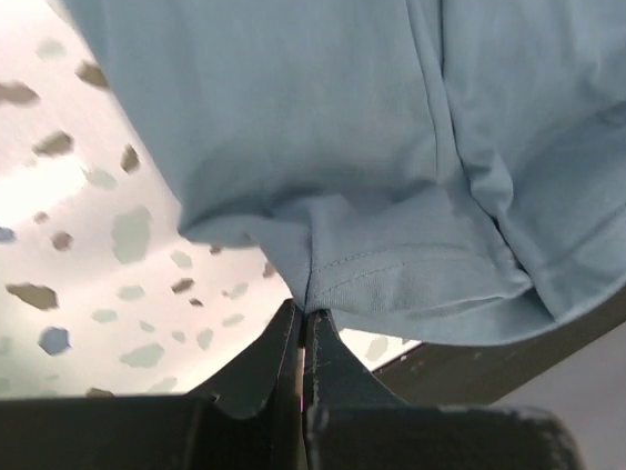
Question: Using depth, how far is the spot at pixel x=105, y=310 from the spot at pixel x=593, y=145 in m? Digits only.
Answer: 0.250

Question: The spot at pixel x=604, y=296 to the spot at pixel x=279, y=461, how far in m? Digits only.
Answer: 0.190

Question: what is distance of the spot at pixel x=279, y=461 to the camera
(in m) Digits only.
Answer: 0.063

Question: Let me know the depth of the spot at pixel x=295, y=146. (in m) Digits only.
Answer: 0.188

Question: Relative to the camera, is the spot at pixel x=604, y=296 nearer than the spot at pixel x=164, y=22?
Answer: nope

Question: Which is nearer to the camera, would you say: the spot at pixel x=105, y=310 or the spot at pixel x=375, y=385?
Answer: spot at pixel x=375, y=385

Question: Tell me the distance from the viewpoint to the spot at pixel x=593, y=145. (in m) Digits only.
Answer: 0.212

